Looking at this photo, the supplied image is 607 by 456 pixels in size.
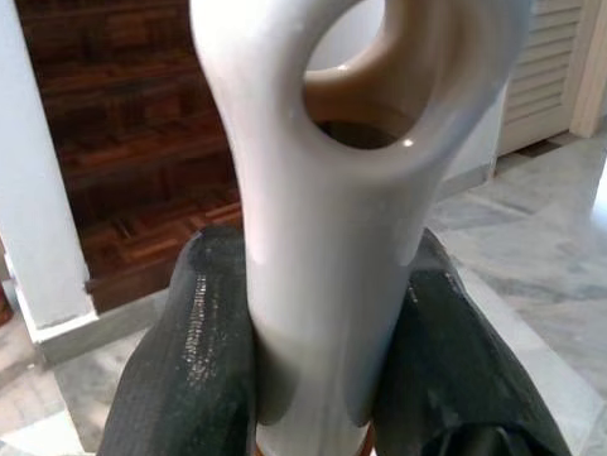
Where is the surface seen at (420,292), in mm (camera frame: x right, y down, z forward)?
(17, 9, 75)

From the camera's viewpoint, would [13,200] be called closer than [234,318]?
No

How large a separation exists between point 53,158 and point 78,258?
0.233m

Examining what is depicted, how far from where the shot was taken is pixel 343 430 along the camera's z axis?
0.077 m

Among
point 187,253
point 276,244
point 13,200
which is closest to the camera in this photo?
point 276,244

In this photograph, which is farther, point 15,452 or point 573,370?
point 573,370

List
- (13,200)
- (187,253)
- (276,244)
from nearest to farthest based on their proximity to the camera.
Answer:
1. (276,244)
2. (187,253)
3. (13,200)

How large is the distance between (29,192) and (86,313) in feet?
1.077

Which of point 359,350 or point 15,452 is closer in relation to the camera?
point 359,350

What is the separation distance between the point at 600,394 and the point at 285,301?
1210 millimetres

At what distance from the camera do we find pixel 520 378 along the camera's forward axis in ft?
0.217

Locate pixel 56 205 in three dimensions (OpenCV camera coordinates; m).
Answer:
(-0.489, -0.045, 0.985)

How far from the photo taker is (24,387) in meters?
1.088

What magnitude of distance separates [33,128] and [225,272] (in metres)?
0.977

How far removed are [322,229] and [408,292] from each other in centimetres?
2.3

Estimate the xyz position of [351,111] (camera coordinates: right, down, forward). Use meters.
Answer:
(0.006, -0.014, 0.062)

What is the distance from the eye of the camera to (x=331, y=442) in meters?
0.080

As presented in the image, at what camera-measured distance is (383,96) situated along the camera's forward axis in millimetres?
65

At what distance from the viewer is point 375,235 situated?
58 millimetres

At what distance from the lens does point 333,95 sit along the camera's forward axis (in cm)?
6.1

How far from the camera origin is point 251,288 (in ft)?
0.217

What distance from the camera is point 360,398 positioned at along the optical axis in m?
0.074
